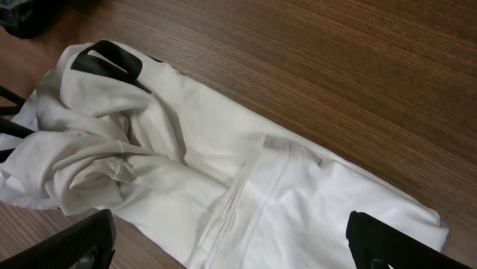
> Relative to my fingertips, how far to the side is the white fabric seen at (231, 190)?
Left by 0.6cm
> Along the approach axis only, how far from the fingertips to the white fabric?
12.3cm
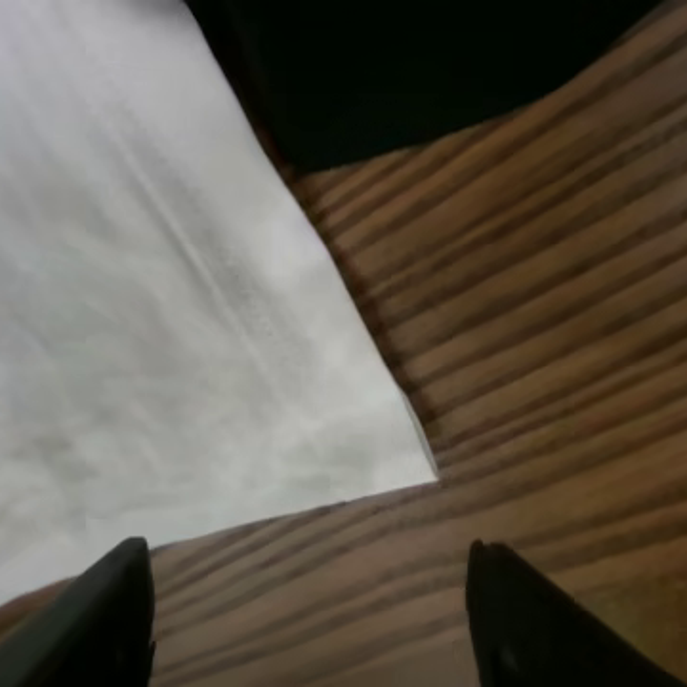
> Relative to my fingertips, how far to the side is the white cloth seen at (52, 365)?
Left by 6.6cm
> Along the approach axis only, how far from the fingertips to the white cloth?
6.1cm
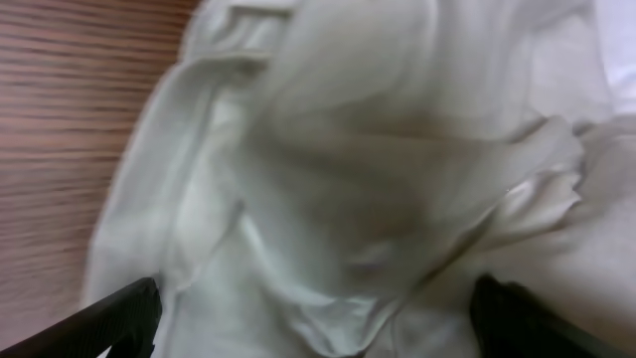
> Relative to my fingertips, how far to the side is the white fabric seen at (352, 160)?
Right by 1.2cm
> Along the approach axis only, how far from the fingertips to the white fabric seen at (352, 160)?
3.0cm
